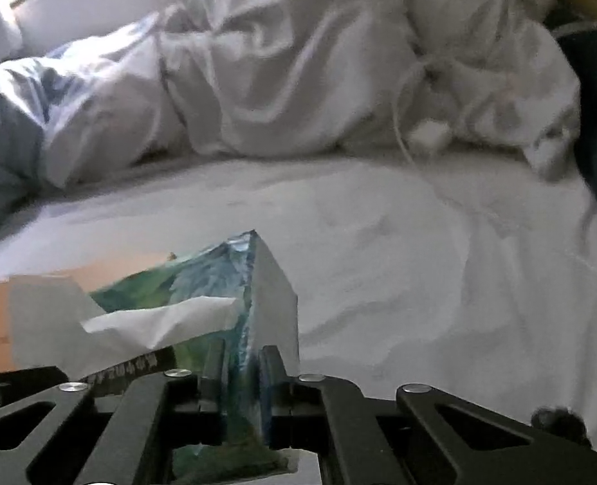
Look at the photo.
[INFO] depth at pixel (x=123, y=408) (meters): 0.080
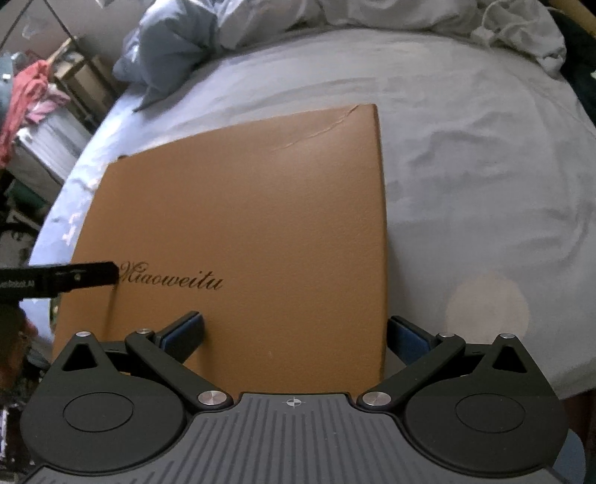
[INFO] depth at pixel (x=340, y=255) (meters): 0.128
